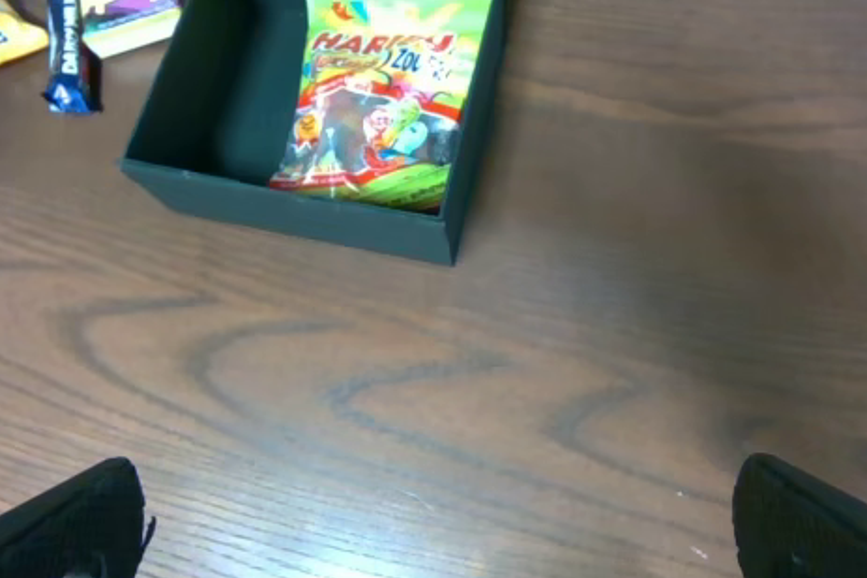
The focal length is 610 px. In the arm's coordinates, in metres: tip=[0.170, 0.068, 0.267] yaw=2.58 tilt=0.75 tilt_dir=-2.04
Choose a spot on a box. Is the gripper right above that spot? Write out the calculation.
Box: pixel (212, 131)
Spot straight below the gripper: (472, 487)
Gap right in the picture: about -0.185 m
Gap up in the picture: about 0.244 m
Picture right, in the arm's axes = (cos(yaw), sin(yaw)) = (cos(2.58), sin(2.58)) = (-0.846, 0.533)
Picture up, in the arm's axes = (-sin(yaw), cos(yaw)) = (-0.533, -0.846)
Move = gap right * picture right + gap up * picture up = -0.185 * (-0.846, 0.533) + 0.244 * (-0.533, -0.846) = (0.026, -0.305) m
Target = tip + move = (0.170, 0.068) + (0.026, -0.305) = (0.196, -0.237) m
Distance to move = sqrt(0.026^2 + (-0.305)^2) = 0.306 m
Lined up (within 0.02 m)? 0.306 >= 0.02, so no
